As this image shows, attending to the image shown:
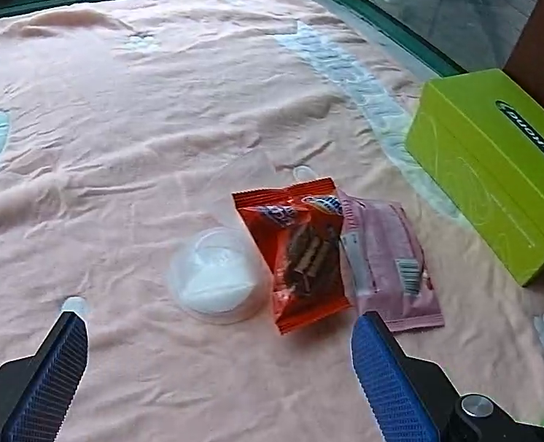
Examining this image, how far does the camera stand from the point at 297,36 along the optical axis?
0.608m

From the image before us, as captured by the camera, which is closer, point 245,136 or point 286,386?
point 286,386

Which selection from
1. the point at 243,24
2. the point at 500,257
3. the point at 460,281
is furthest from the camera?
the point at 243,24

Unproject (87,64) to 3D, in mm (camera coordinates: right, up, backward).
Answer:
(-202, 174, -446)

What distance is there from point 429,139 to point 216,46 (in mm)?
283

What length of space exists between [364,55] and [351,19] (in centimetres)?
14.2

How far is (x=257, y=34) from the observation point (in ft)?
1.912

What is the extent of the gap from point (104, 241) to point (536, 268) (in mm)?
372

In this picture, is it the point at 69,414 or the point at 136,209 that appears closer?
the point at 69,414

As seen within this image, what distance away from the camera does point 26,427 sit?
69 mm

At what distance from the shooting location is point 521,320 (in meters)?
0.353

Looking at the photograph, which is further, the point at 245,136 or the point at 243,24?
the point at 243,24

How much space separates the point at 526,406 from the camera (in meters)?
0.296

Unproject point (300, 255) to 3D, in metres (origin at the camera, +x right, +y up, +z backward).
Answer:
(0.019, -0.022, -0.289)

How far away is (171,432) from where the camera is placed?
235mm

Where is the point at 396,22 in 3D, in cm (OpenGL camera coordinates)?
(23.0, 34.7, -72.5)

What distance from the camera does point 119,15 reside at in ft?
1.749

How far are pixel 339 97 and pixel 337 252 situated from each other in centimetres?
27.2

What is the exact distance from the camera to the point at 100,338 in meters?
0.260

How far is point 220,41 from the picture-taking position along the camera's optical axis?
543mm

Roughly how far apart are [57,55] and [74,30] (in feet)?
0.210

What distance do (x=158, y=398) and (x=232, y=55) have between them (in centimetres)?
41.8

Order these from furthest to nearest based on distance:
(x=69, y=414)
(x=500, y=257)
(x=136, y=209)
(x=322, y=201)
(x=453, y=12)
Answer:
(x=453, y=12)
(x=500, y=257)
(x=136, y=209)
(x=322, y=201)
(x=69, y=414)
